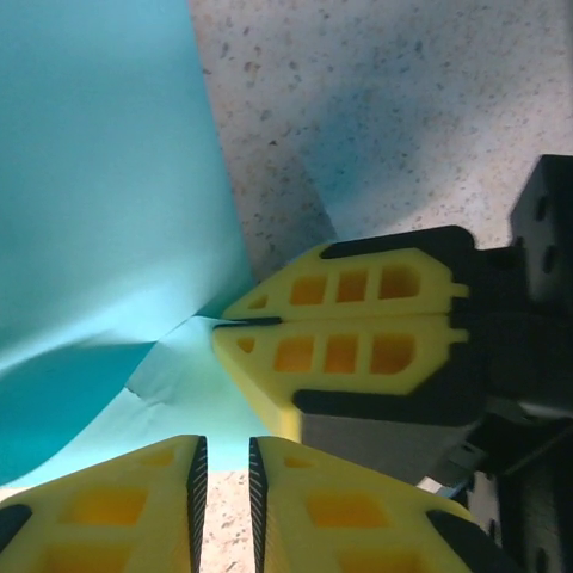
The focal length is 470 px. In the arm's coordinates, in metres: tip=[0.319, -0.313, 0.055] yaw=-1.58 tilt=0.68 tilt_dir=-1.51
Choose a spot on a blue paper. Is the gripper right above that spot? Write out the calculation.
Blue paper: at (39, 221)
Where the gripper would land: (132, 365)
Error right in the picture ≈ -0.016 m
Error up in the picture ≈ 0.042 m
Picture right, in the arm's axes = (cos(yaw), sin(yaw)) = (cos(-1.58), sin(-1.58)) = (-0.009, -1.000)
Picture up, in the arm's axes = (-sin(yaw), cos(yaw)) = (1.000, -0.009)
Move = error right * picture right + error up * picture up = -0.016 * (-0.009, -1.000) + 0.042 * (1.000, -0.009) = (0.042, 0.016) m
Goal = tip + move = (0.319, -0.313) + (0.042, 0.016) = (0.361, -0.297) m
Length of the move = sqrt(0.042^2 + 0.016^2) = 0.045 m
Lined up (within 0.02 m)? 0.045 >= 0.02, so no
